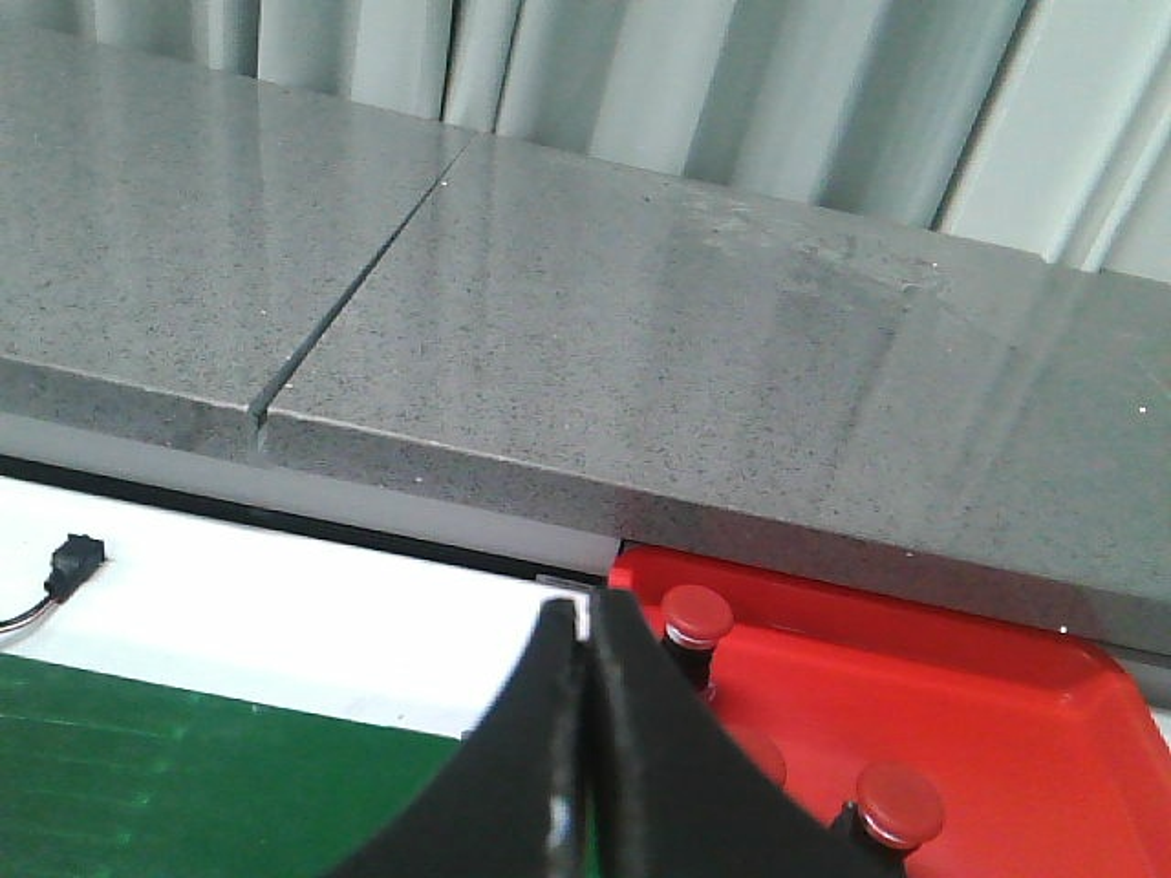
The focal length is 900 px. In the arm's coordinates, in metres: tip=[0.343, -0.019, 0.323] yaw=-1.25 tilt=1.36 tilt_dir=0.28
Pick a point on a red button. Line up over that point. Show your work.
Red button: pixel (901, 805)
Going straight down, the gripper lands: below the image
Gap right in the image ≈ 0.172 m
Gap up in the image ≈ 0.160 m
Image right, in the arm's axes = (cos(yaw), sin(yaw)) = (cos(-1.25), sin(-1.25)) = (0.315, -0.949)
Image up, in the arm's axes = (-sin(yaw), cos(yaw)) = (0.949, 0.315)
Move = gap right × image right + gap up × image up = 0.172 × (0.315, -0.949) + 0.160 × (0.949, 0.315) = (0.206, -0.113) m
Target = tip + move = (0.343, -0.019) + (0.206, -0.113) = (0.549, -0.132) m
Length of the move = √(0.206² + (-0.113)²) = 0.235 m
Lined up before moving (within 0.02 m)? 0.235 ≥ 0.02, so no
